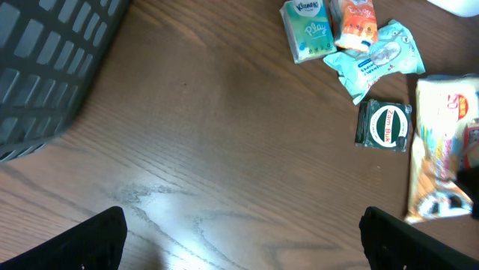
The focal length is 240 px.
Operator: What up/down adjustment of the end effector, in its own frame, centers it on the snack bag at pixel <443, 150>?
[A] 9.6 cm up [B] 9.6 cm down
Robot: B
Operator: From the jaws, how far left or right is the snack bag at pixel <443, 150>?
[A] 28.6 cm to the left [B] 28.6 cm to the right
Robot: B
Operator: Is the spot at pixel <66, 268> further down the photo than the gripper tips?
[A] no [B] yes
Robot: B
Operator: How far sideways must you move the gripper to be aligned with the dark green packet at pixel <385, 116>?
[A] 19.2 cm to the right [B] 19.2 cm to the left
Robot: A
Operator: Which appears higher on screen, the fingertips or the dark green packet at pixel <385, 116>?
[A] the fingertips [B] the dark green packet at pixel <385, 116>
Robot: B
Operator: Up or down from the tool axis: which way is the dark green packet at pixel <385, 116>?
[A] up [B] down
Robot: B
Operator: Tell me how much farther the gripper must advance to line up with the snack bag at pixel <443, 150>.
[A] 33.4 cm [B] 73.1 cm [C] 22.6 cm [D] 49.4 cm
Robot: C
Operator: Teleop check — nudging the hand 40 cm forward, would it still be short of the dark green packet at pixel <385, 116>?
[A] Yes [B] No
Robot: B
